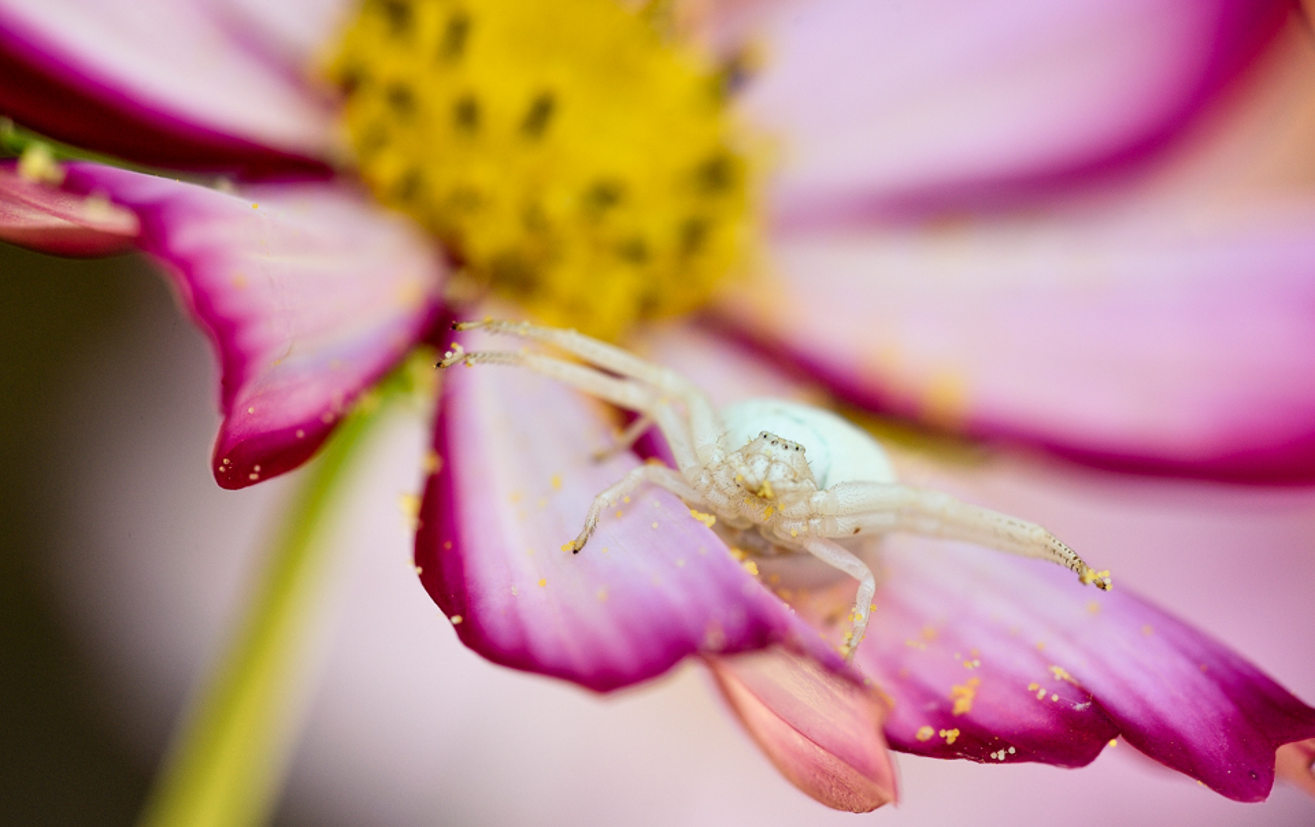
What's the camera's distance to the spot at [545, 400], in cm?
6.7 cm
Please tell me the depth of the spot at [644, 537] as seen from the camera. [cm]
5.2 cm
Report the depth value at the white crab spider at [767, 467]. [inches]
2.1 in
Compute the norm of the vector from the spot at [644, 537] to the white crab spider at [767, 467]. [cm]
0.4 cm
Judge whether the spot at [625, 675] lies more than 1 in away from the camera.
yes
